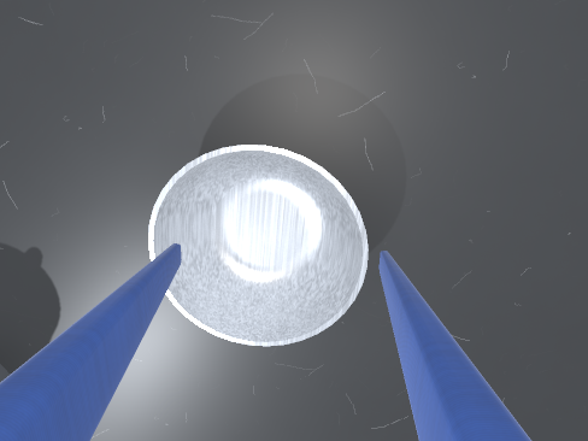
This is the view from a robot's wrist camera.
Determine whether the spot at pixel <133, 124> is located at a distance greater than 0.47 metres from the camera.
no
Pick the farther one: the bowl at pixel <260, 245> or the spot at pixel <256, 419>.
the spot at pixel <256, 419>
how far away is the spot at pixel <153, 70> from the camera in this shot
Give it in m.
0.242 metres
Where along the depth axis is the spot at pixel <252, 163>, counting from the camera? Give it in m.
0.243 metres
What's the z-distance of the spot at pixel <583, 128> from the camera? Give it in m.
0.234 metres
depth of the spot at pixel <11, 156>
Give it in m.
0.269 metres
